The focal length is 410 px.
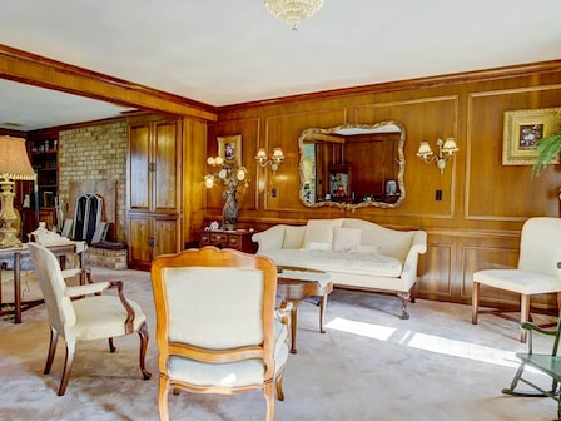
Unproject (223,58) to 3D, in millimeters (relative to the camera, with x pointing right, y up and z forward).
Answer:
(-581, 1541, 4109)

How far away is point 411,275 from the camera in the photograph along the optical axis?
4.54 metres

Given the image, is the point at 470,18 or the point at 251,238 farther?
the point at 251,238

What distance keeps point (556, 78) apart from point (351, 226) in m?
2.68

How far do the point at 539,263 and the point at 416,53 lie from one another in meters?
2.36

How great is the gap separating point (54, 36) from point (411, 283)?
13.9 ft

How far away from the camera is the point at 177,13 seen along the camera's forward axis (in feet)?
9.88

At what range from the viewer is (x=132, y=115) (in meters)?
6.81

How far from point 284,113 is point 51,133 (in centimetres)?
542

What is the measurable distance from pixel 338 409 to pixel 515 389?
121 centimetres

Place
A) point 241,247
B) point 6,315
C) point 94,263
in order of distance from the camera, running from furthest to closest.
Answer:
point 94,263, point 241,247, point 6,315

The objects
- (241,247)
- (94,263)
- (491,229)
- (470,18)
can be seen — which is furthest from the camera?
(94,263)

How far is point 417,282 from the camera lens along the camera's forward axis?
5.17 m

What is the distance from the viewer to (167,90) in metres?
5.45

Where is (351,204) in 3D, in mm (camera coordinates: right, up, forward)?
(931, 79, 5572)

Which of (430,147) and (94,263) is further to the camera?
(94,263)

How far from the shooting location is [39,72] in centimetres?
393

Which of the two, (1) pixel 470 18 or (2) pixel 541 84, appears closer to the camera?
(1) pixel 470 18

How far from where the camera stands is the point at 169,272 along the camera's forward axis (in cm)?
194

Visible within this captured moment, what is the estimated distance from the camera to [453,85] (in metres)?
4.91

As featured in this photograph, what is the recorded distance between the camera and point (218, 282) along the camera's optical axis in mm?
1920

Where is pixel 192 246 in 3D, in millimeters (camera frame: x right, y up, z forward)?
(-1393, -558, 6412)

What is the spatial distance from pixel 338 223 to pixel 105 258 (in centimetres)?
405
